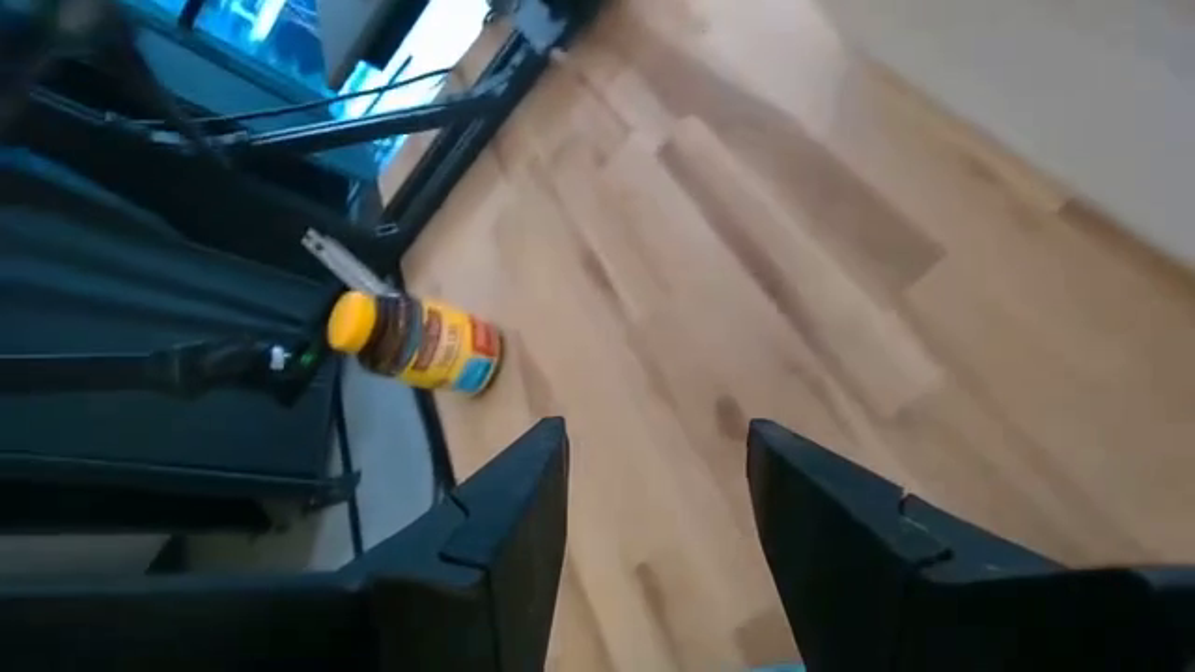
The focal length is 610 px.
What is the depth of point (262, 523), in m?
2.791
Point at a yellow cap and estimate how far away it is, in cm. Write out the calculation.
Position in the image: (355, 314)
Opposite edges: (341, 349), (363, 294)
Apparent size = √((363 − 341)² + (349 − 294)²) = 59 px
Actual size ≈ 4.7 cm
Depth = focal length × actual size / apparent size = 610 × 4.7 / 59 = 48.6 cm
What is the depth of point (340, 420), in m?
2.730
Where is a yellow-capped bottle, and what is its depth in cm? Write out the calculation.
Position in the image: (417, 338)
Opposite edges: (333, 313), (497, 368)
Apparent size = √((497 − 333)² + (368 − 313)²) = 173 px
Actual size ≈ 14.2 cm
Depth = focal length × actual size / apparent size = 610 × 14.2 / 173 = 50.1 cm
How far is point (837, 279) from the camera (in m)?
0.354
